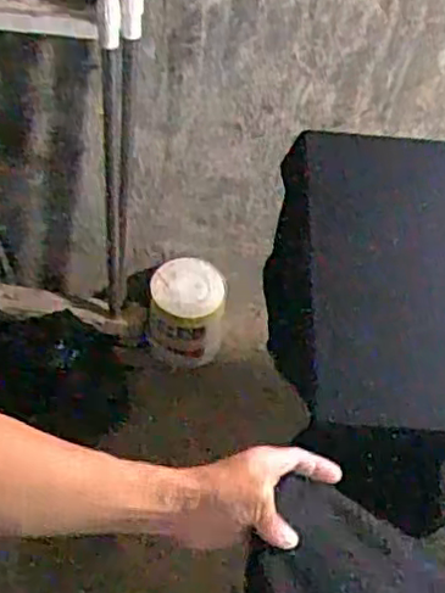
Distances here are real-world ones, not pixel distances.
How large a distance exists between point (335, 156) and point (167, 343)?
30.60 inches

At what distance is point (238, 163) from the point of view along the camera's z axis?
1468mm

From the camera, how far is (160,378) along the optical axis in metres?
1.779

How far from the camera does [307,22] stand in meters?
1.233

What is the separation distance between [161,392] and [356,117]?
2.547ft

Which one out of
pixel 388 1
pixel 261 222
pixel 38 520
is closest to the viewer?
pixel 38 520

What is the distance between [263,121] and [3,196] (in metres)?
0.581

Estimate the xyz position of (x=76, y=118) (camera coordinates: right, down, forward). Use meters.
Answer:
(-0.271, -0.329, 1.412)

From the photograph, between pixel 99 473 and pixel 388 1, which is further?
pixel 388 1

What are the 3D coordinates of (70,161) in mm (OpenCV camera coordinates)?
(-302, -267, 1506)

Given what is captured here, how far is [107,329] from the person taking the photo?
5.712 feet

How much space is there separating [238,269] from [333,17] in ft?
1.918

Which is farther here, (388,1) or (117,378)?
(117,378)

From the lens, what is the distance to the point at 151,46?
129.3 centimetres

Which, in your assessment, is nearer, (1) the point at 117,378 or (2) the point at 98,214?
(2) the point at 98,214

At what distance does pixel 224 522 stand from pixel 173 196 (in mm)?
1015

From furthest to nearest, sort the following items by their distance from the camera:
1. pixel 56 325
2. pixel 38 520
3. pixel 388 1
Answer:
pixel 56 325 > pixel 388 1 > pixel 38 520

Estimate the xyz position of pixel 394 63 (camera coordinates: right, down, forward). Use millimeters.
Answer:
(283, -384, 1288)

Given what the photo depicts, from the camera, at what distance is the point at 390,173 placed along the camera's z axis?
980 millimetres

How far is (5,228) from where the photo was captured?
1641mm

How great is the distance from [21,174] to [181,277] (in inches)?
15.39

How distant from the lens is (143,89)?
136.1cm

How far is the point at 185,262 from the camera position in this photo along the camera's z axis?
1.631 meters
